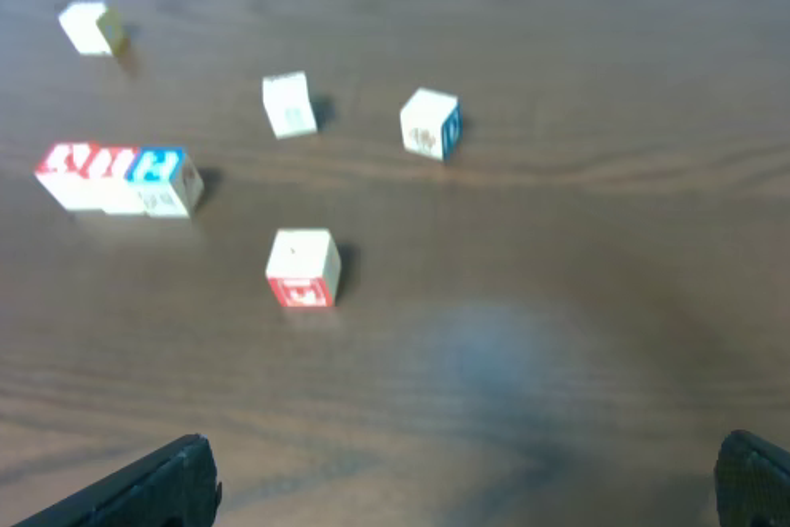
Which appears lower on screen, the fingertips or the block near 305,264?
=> The fingertips.
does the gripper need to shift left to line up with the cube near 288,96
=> Yes.
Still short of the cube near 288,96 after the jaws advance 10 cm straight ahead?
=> Yes.
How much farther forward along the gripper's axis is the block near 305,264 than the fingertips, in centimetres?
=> 17.7 cm.
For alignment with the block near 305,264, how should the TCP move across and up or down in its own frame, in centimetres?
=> Left 8.0 cm, then down 3.1 cm.
